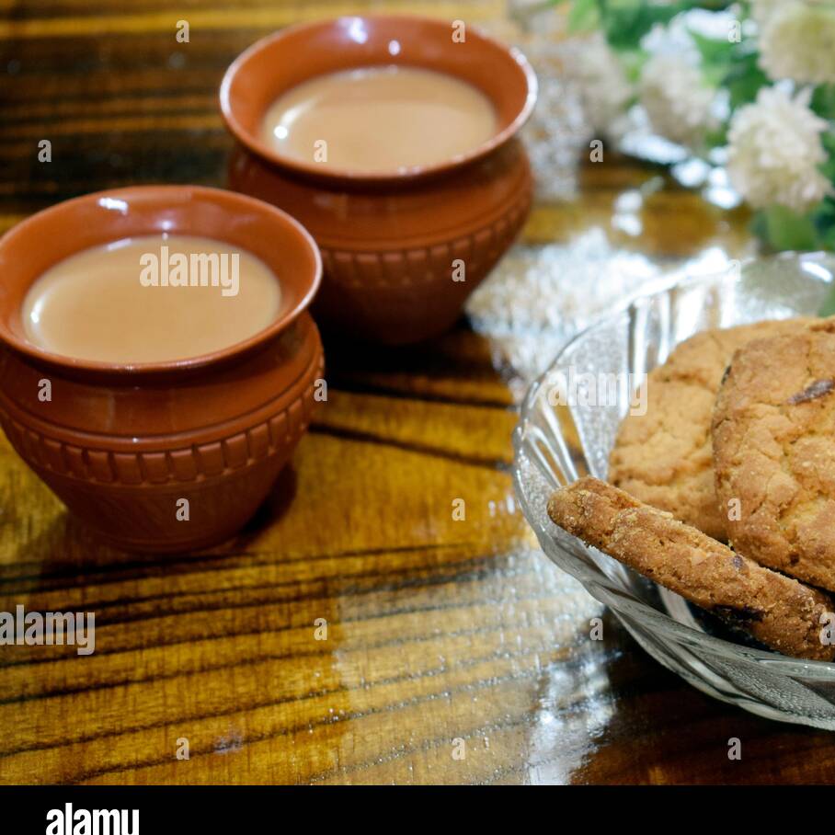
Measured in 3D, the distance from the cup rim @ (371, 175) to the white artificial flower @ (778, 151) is 108 mm.
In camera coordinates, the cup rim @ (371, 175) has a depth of 474 mm.
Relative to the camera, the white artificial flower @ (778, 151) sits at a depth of 515 mm.
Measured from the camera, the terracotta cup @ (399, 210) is 482 mm away.
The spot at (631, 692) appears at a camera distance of 433 mm.
